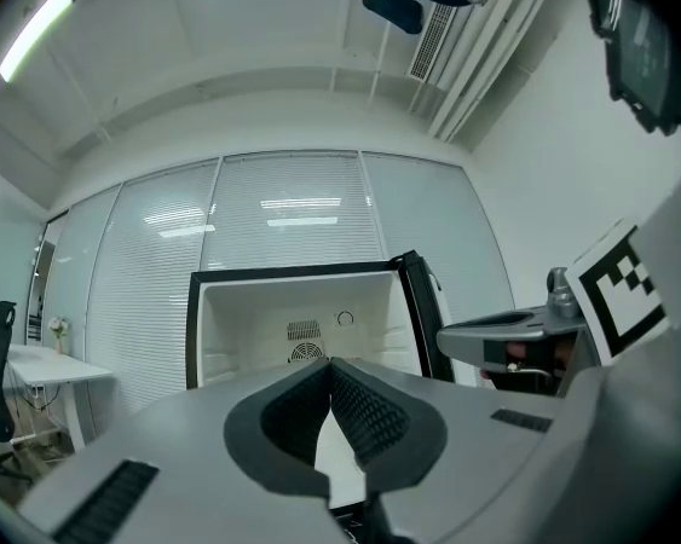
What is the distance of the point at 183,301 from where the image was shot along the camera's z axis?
812 millimetres

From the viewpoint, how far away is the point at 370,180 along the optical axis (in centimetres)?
123.2

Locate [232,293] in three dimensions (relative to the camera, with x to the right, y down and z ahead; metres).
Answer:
(-0.198, 0.041, 0.304)

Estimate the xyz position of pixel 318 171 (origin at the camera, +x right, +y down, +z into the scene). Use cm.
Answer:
(-14.9, -72.5, 119.3)

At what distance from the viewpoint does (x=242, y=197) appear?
1042mm

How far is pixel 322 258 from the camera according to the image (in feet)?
3.33

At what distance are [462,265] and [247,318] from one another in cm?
132.2

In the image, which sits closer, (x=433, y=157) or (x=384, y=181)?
(x=384, y=181)

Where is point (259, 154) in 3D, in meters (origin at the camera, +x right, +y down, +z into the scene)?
(-0.609, -0.903, 1.158)

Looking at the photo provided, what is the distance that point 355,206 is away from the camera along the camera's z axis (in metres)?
1.15

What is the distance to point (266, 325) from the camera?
18.36 inches

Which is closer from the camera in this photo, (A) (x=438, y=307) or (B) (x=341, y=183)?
(A) (x=438, y=307)

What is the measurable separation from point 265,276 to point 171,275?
3.339 feet

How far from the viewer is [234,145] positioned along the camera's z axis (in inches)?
45.20

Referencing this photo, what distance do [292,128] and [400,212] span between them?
3.816 ft

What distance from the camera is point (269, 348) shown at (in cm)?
44.5

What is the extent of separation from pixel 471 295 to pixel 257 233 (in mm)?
1435

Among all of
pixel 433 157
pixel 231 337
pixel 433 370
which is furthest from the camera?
pixel 433 157

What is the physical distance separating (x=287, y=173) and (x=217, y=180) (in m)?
0.52

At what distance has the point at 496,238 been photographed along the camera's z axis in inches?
50.81

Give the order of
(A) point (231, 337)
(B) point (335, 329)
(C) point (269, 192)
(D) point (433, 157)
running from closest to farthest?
(A) point (231, 337) → (B) point (335, 329) → (C) point (269, 192) → (D) point (433, 157)

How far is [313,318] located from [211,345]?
0.28 metres

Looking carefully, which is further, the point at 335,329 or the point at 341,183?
the point at 341,183
